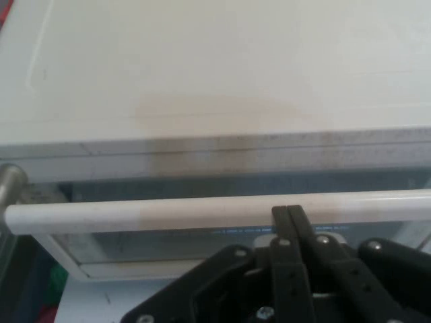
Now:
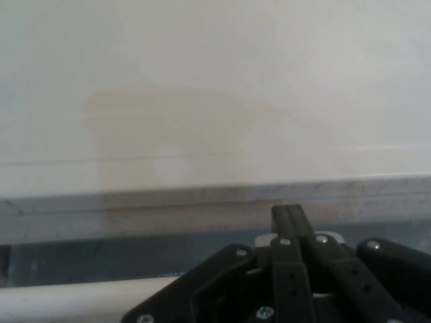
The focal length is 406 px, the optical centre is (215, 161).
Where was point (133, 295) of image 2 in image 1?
[168, 208]
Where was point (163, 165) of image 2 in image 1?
[190, 121]
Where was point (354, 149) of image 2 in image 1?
[333, 109]
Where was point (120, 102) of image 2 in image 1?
[158, 77]
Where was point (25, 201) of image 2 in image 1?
[94, 144]
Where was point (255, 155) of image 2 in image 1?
[257, 114]
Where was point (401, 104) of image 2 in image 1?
[375, 76]
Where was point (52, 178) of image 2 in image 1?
[112, 129]
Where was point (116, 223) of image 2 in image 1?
[156, 164]
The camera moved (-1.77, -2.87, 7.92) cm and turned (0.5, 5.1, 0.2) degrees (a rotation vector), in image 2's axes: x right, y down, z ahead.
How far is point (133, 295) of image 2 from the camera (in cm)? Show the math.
Same point in image 1: (168, 208)
Lens distortion: small
Corrected for the turn = (168, 208) rotated by (-0.5, -5.1, -0.2) degrees = (131, 213)
Parallax in y = 213 - 295 = -82 px
Pixels from centre = 213 - 161 = 52 px
Depth = (focal length * move down - pixels from centre * move ahead) / parallax = (406 * (-2.87) - 52 * 7.92) / (-82) = (-1165.22 - 411.84) / (-82) = -1577.06 / (-82) = 19.2 cm
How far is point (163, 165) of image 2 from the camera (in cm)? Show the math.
Same point in image 1: (190, 121)
Lens distortion: small
Corrected for the turn = (190, 121) rotated by (-0.5, -5.1, -0.2) degrees = (153, 124)
Parallax in y = 124 - 165 = -41 px
Pixels from centre = 124 - 161 = -37 px
Depth = (focal length * move down - pixels from centre * move ahead) / parallax = (406 * (-2.87) - (-37) * 7.92) / (-41) = (-1165.22 - (-293.04)) / (-41) = -872.18 / (-41) = 21.3 cm
